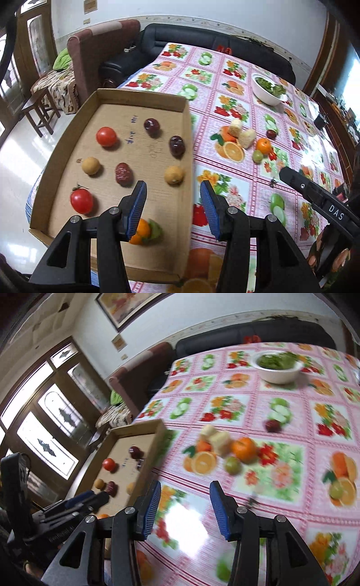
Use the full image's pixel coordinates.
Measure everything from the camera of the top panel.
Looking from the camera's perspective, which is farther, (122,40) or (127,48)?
(127,48)

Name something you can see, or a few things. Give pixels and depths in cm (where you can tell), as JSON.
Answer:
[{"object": "brown armchair", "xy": [98, 50], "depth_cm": 90.8}, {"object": "wooden stool", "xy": [38, 110]}, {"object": "dark red fruit", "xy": [271, 133], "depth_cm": 27.2}, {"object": "red date", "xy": [122, 173], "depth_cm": 17.4}, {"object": "orange", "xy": [141, 232], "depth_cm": 12.6}, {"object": "black sofa", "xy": [216, 42], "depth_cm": 107.0}]

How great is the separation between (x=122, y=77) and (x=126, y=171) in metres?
1.21

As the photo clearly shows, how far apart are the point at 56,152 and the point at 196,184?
0.23 metres

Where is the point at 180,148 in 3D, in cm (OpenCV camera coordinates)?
(1.0, 0.0, 21.0)

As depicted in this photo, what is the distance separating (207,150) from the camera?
244mm

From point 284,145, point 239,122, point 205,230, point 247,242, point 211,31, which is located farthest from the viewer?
point 211,31

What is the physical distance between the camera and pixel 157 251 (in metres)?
0.14

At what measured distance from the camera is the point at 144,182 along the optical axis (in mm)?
116

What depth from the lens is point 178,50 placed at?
0.46 m

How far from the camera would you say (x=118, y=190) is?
0.18 metres

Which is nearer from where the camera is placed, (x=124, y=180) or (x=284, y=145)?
(x=124, y=180)

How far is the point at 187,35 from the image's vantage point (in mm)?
1108

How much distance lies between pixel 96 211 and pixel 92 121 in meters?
0.18

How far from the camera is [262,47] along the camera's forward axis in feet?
3.27

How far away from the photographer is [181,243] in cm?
13.0

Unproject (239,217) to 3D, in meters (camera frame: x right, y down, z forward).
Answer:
(0.039, 0.041, 0.068)

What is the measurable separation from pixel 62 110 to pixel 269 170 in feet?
7.00
